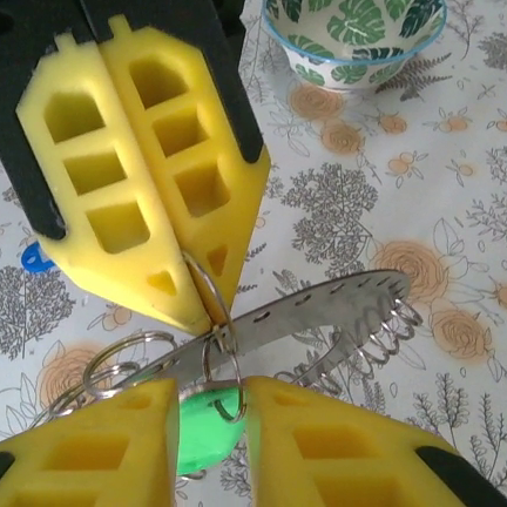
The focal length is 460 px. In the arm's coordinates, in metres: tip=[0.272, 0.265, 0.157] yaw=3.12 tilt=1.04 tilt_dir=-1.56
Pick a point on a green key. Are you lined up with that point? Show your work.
Green key: at (209, 439)
Where the gripper would land if it went straight down: (214, 412)
Gap right in the picture ≈ -0.002 m
Gap up in the picture ≈ -0.003 m
Picture right, in the arm's axes = (cos(yaw), sin(yaw)) = (cos(3.12), sin(3.12)) = (-1.000, 0.022)
Picture up, in the arm's axes = (-sin(yaw), cos(yaw)) = (-0.022, -1.000)
Move = gap right × picture right + gap up × picture up = -0.002 × (-1.000, 0.022) + (-0.003) × (-0.022, -1.000) = (0.002, 0.003) m
New position = tip + move = (0.272, 0.265) + (0.002, 0.003) = (0.274, 0.268) m
Distance to move = √(0.002² + 0.003²) = 0.004 m
Lined up (within 0.02 m)? 0.004 < 0.02, so yes
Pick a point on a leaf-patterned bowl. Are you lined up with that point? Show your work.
Leaf-patterned bowl: at (350, 19)
Where the gripper would land if it went straight down: (214, 412)
Gap right in the picture ≈ 0.110 m
Gap up in the picture ≈ 0.314 m
Picture right, in the arm's axes = (cos(yaw), sin(yaw)) = (cos(3.12), sin(3.12)) = (-1.000, 0.022)
Picture up, in the arm's axes = (-sin(yaw), cos(yaw)) = (-0.022, -1.000)
Move = gap right × picture right + gap up × picture up = 0.110 × (-1.000, 0.022) + 0.314 × (-0.022, -1.000) = (-0.117, -0.312) m
New position = tip + move = (0.272, 0.265) + (-0.117, -0.312) = (0.155, -0.047) m
Distance to move = √((-0.117)² + (-0.312)²) = 0.333 m
Lined up (within 0.02 m)? 0.333 ≥ 0.02, so no
